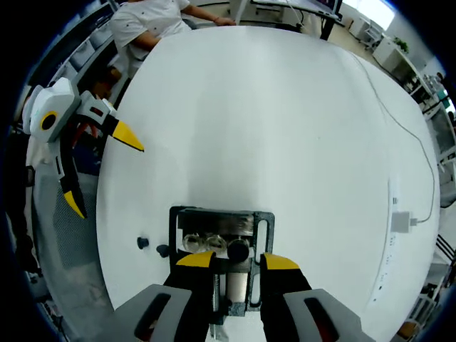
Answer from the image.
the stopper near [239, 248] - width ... 0.018 meters.
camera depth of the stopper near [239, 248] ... 0.117 meters.
